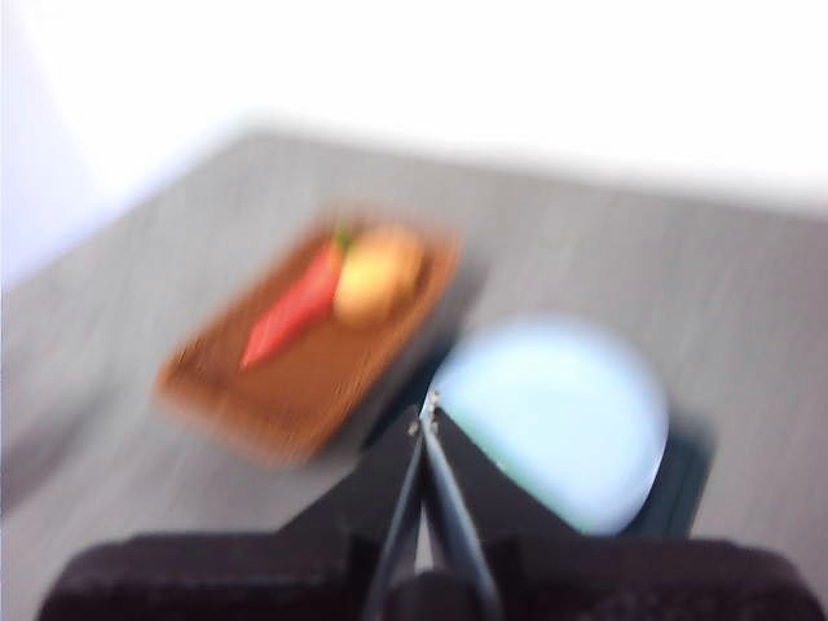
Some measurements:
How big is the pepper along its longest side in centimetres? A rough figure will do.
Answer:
It's 15 cm long.
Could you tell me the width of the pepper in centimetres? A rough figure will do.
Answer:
Looks like 5 cm.
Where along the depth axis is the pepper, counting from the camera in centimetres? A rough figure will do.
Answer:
I'd say 61 cm.
